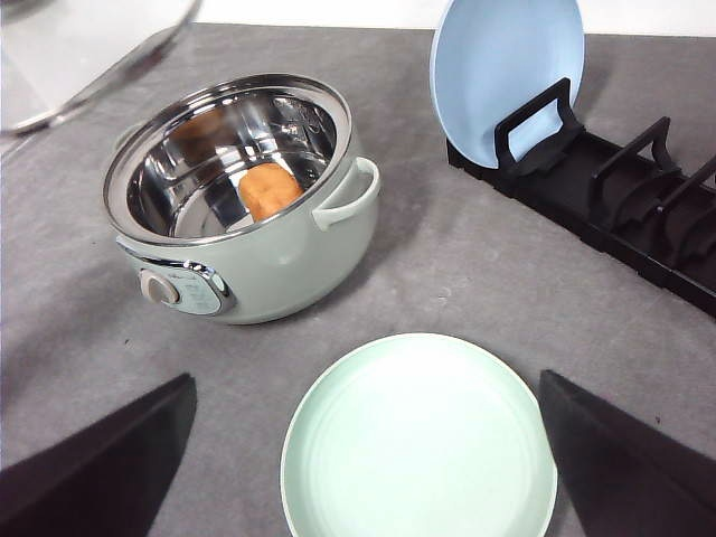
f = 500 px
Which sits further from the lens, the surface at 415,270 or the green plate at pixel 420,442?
The surface at 415,270
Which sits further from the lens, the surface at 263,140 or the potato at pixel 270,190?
The surface at 263,140
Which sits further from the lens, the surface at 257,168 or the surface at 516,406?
The surface at 257,168
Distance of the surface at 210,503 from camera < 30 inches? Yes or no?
Yes
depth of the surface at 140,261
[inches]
Roughly 16.9 inches
